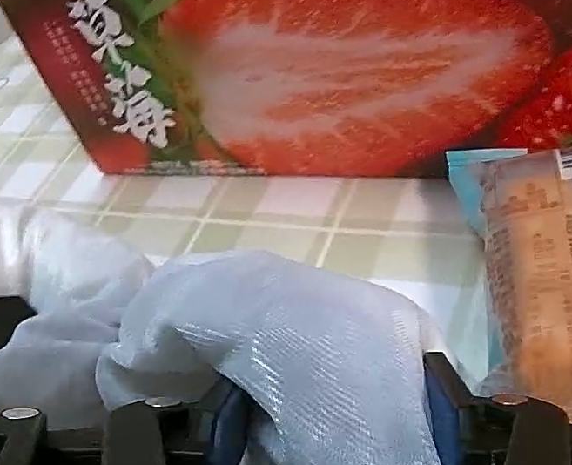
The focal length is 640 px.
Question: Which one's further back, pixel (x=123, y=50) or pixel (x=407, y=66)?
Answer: Pixel (x=123, y=50)

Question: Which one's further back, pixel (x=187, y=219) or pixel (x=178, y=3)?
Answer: Pixel (x=187, y=219)

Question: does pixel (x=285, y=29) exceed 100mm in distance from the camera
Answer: Yep

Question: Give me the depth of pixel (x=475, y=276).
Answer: 236mm

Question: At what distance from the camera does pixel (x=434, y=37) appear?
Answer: 221mm

